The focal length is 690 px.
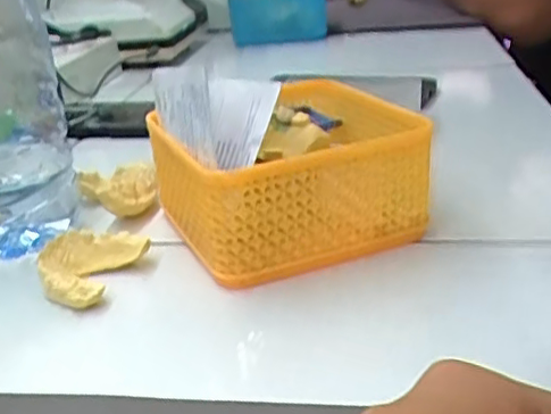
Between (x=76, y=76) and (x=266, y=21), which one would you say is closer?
(x=76, y=76)

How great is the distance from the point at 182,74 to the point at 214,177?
59 millimetres

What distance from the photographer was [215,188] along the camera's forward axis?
12.94 inches

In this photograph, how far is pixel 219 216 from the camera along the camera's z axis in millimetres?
335

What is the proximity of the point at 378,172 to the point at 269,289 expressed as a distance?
0.082 metres

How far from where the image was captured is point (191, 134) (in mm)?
354

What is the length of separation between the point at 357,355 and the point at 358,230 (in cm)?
6.4

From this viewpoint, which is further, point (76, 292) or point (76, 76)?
point (76, 76)

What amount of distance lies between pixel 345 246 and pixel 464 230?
0.070 meters

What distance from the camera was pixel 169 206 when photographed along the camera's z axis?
1.346 feet

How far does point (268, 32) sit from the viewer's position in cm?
88.3

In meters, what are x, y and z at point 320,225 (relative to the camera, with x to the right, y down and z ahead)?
(0.023, 0.010, 0.355)

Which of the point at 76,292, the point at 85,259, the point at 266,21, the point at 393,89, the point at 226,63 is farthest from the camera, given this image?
the point at 226,63

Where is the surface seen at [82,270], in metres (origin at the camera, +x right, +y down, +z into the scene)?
(-0.105, 0.034, 0.374)

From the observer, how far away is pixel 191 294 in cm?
35.8

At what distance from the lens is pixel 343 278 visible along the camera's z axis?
1.166ft

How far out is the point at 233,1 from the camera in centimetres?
93.4

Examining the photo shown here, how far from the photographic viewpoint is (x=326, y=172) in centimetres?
34.9

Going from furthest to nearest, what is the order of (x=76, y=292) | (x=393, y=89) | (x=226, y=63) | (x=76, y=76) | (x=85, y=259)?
(x=226, y=63) > (x=76, y=76) > (x=393, y=89) > (x=85, y=259) > (x=76, y=292)

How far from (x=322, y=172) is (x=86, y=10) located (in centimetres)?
64.4

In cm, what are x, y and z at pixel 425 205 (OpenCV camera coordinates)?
(8.2, -0.1, 38.3)
